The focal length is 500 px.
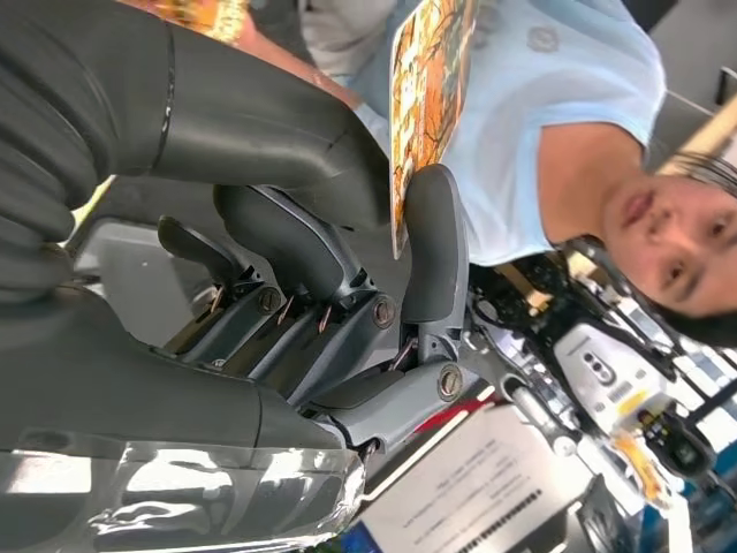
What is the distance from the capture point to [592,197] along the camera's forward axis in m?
0.614

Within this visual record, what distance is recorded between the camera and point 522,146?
2.106ft

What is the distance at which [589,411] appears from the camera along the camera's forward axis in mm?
1673

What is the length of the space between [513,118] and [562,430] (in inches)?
58.01

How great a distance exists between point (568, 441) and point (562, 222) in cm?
138.6

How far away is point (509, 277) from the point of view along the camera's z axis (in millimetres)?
2028

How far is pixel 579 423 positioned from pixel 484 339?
1.600 feet

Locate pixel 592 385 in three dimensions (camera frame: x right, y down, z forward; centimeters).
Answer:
(79.0, 38.3, 167.3)

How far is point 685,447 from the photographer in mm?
1603

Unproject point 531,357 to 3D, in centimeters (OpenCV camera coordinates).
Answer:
(64.3, 31.9, 189.7)

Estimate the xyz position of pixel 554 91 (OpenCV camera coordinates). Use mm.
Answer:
(244, -242, 629)

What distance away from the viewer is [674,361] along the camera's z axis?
65.28 inches

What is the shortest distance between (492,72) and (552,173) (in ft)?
0.522

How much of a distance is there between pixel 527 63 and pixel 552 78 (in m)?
0.038

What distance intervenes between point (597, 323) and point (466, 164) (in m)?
1.304

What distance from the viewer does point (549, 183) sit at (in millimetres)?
637

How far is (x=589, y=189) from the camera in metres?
0.615

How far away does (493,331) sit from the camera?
2.002 meters
